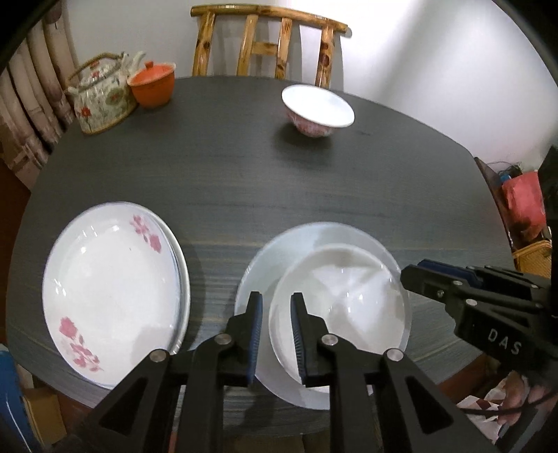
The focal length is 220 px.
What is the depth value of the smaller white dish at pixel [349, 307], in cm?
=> 14.3 cm
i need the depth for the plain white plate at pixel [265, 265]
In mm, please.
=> 144 mm
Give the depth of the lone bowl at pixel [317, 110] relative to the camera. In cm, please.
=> 30.4 cm
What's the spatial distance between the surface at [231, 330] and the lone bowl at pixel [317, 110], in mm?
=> 347 mm
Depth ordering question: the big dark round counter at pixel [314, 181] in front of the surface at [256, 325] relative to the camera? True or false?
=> false
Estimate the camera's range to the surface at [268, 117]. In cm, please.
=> 31.0 cm
